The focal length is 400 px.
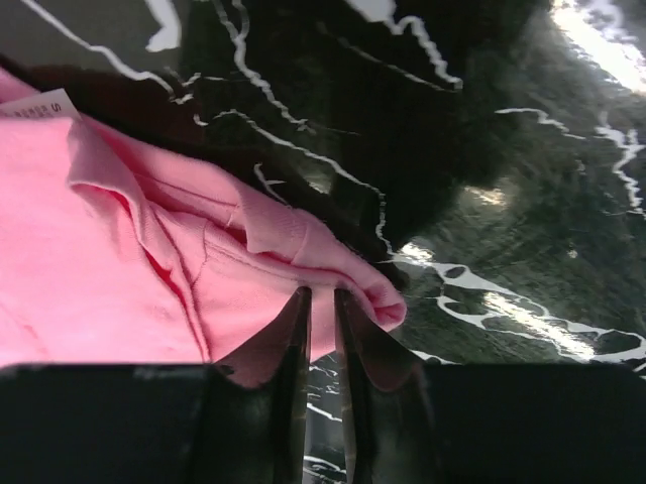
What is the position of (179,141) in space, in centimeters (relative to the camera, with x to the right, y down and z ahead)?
(-4.4, -3.1, 11.7)

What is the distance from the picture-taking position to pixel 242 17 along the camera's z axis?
0.284 feet

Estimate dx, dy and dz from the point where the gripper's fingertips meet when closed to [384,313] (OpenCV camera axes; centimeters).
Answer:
(2.3, 0.5, -0.4)

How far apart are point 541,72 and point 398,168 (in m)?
0.04

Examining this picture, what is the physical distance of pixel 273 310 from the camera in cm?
15.6

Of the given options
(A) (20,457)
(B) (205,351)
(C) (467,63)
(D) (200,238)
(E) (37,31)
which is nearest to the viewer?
(A) (20,457)

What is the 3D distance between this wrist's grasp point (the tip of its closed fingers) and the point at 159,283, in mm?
66

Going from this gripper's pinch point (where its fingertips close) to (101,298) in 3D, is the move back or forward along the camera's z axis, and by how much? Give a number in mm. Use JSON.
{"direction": "forward", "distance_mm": 36}

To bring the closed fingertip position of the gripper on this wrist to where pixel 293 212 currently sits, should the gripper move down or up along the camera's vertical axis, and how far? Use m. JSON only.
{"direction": "up", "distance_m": 0.030}

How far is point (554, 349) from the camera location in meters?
0.14

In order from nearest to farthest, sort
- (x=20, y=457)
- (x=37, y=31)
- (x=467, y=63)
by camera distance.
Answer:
(x=20, y=457)
(x=467, y=63)
(x=37, y=31)

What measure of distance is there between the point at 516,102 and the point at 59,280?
19.8cm

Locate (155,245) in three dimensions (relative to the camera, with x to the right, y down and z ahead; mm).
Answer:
(-60, 0, 138)

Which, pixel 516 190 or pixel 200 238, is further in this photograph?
pixel 200 238

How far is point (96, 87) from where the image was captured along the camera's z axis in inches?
4.34

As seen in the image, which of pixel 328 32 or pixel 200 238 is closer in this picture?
pixel 328 32

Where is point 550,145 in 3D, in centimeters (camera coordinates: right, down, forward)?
(5.1, -2.3, 9.0)

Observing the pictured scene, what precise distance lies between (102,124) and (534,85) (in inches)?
4.56

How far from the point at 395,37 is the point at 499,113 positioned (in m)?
0.03

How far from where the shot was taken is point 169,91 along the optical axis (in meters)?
0.10

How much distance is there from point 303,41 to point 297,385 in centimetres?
7.7

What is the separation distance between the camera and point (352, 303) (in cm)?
12.8

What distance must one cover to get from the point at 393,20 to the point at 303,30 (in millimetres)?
19

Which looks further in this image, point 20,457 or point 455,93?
point 455,93

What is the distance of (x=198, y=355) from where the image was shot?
0.647 ft

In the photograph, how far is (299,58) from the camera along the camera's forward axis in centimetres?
9.0

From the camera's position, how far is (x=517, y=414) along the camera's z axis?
3.1 cm
